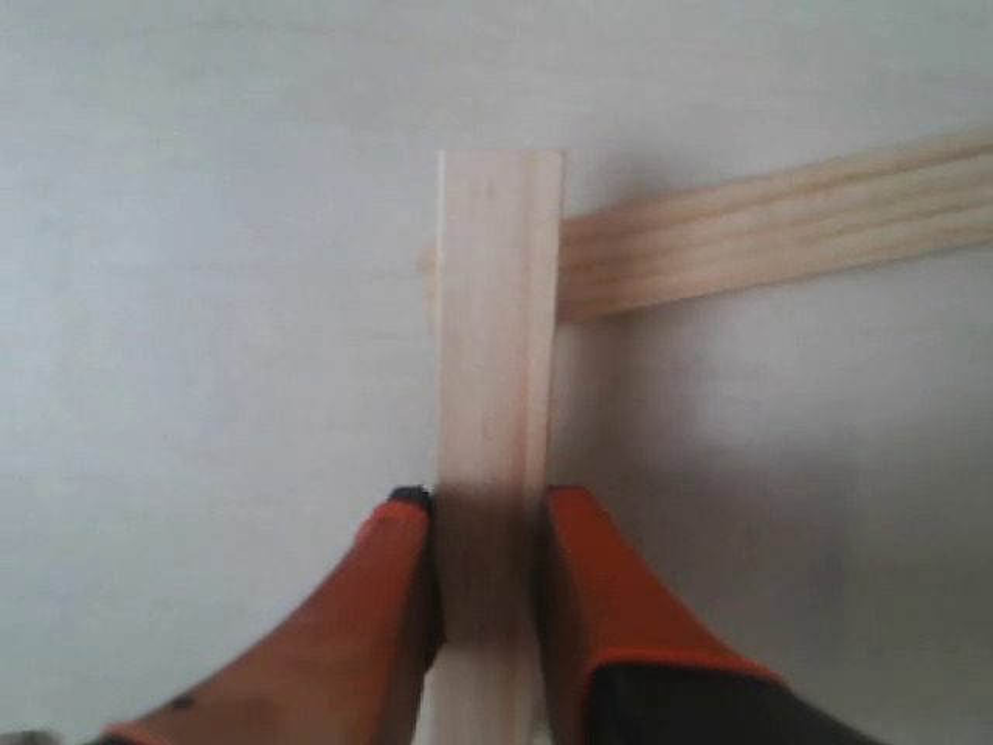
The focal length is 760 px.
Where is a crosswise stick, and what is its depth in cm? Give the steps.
Location: (501, 197)
Endpoints: (440, 446), (545, 450)
Apparent size = sqrt((545 - 440)^2 + (450 - 446)^2) = 105 px
Physical size: about 1.5 cm
Distance = focal length * physical size / apparent size = 760 * 1.5 / 105 = 10.9 cm
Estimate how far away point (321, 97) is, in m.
0.139
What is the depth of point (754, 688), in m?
0.062
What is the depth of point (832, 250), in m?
0.125
